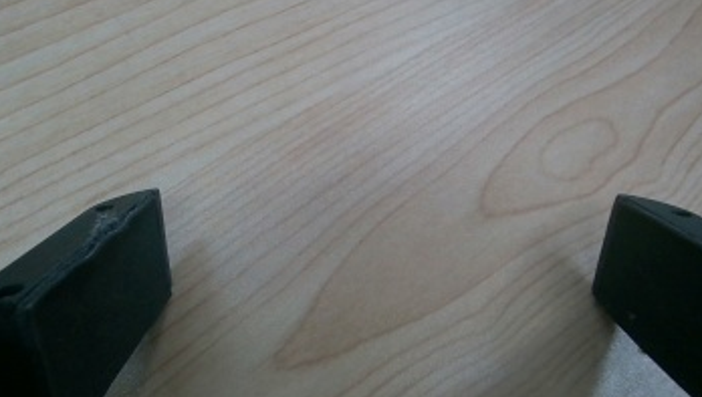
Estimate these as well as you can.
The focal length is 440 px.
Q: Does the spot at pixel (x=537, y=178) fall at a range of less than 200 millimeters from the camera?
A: Yes
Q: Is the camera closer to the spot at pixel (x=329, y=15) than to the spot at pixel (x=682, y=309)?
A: No
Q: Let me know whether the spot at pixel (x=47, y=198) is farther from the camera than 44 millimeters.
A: Yes
